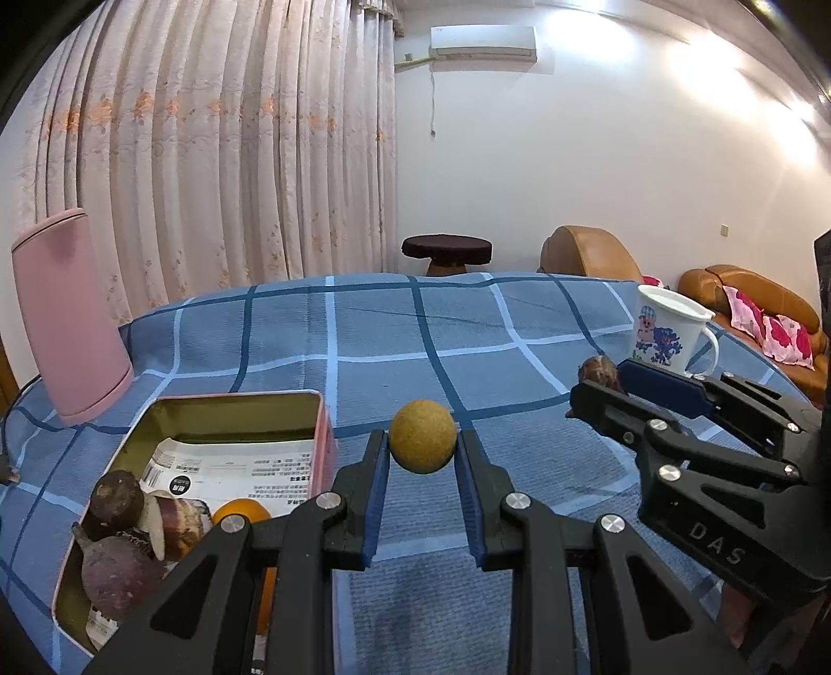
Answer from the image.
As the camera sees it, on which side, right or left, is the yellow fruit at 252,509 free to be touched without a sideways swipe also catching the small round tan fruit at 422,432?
left
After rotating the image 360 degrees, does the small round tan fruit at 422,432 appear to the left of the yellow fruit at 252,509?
no
